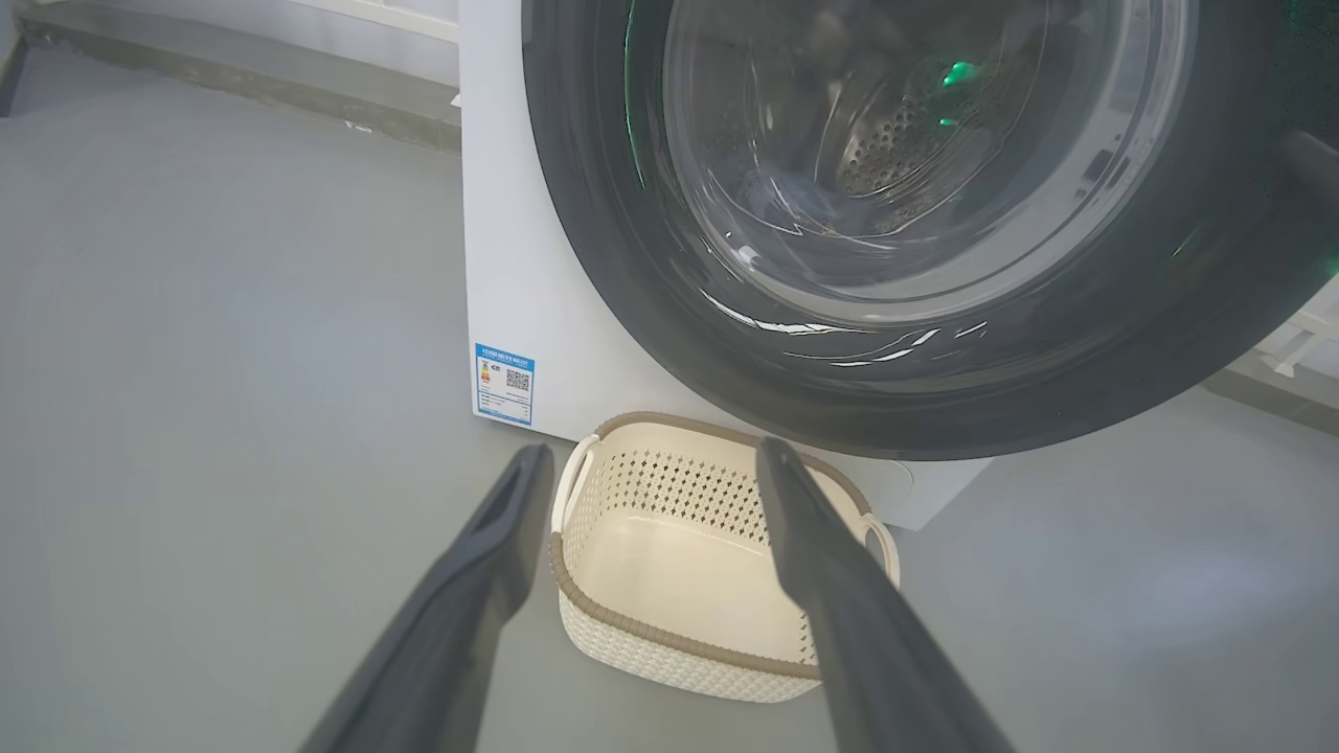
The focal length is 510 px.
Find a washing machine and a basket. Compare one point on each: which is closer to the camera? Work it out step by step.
Washing machine: pixel (890, 231), depth ≈ 43.0 cm
Basket: pixel (676, 608), depth ≈ 51.7 cm
Compare the depths: 43.0 < 51.7
Answer: washing machine
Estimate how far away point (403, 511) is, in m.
0.520
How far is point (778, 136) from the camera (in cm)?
40.1
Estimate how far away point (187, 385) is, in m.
0.568
